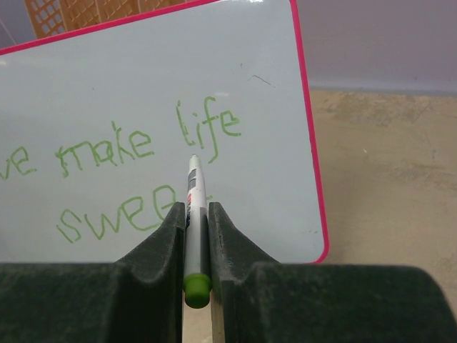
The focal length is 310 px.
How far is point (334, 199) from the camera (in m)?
0.431
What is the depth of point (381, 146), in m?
0.473
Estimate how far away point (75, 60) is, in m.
0.312
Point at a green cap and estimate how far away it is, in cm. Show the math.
Location: (196, 282)
Edge pixels: (197, 274), (197, 308)
Apparent size = 308 - 274 = 34 px
Real size: about 1.0 cm
Depth = focal length * real size / apparent size = 310 * 1.0 / 34 = 9.1 cm
